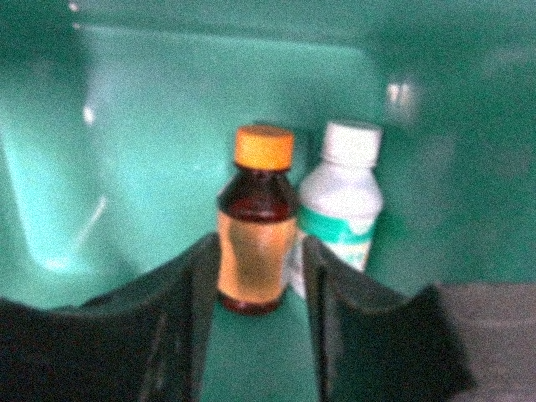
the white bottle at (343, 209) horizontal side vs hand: right
